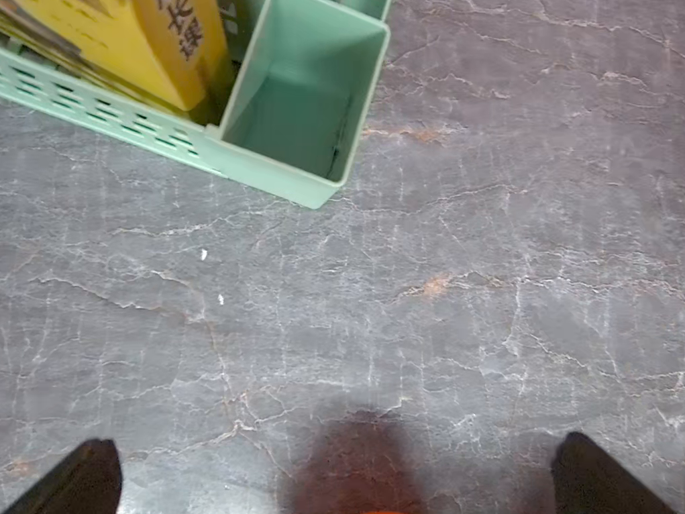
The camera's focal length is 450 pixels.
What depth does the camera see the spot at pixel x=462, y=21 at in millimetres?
323
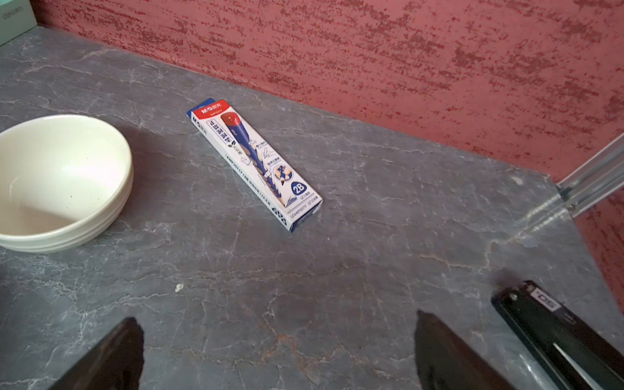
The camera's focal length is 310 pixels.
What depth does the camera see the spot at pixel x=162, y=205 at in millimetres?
294
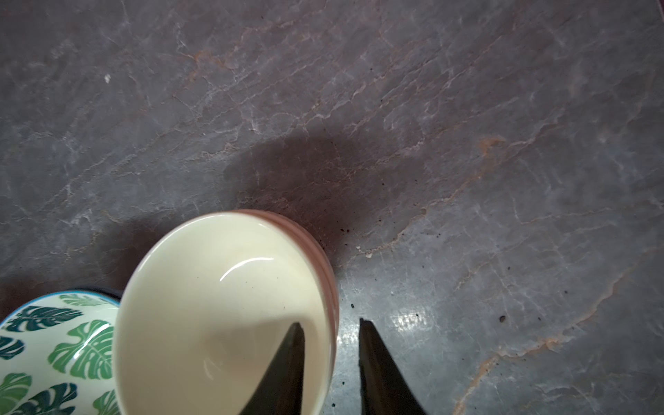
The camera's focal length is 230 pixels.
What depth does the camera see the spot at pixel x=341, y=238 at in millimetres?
196
